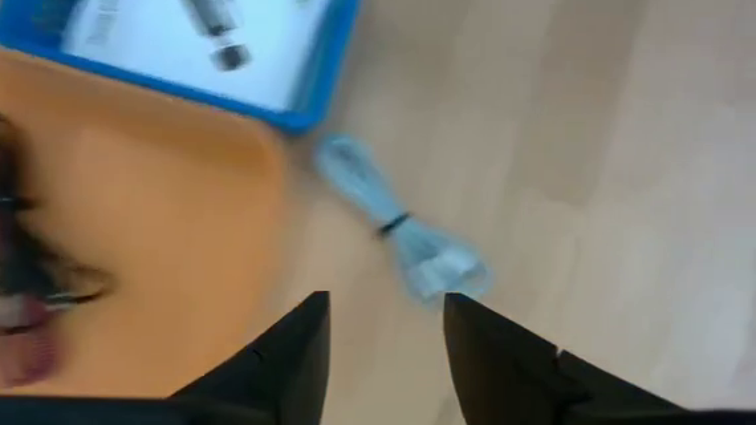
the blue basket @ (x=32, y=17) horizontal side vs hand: left
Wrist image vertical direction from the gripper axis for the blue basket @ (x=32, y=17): up
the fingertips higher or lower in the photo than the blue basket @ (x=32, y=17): lower
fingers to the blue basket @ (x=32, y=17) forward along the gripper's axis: 119 millimeters
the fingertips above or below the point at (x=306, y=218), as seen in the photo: below
